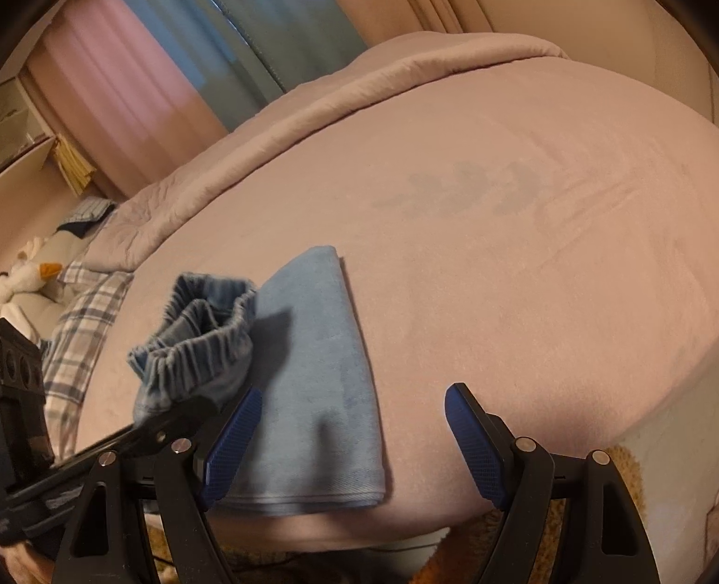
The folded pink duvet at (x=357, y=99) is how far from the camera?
53.6 cm
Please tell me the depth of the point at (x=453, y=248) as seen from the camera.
19.1 cm
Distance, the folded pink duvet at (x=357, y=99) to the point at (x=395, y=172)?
38.0 cm
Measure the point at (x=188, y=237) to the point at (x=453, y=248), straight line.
61.6 cm
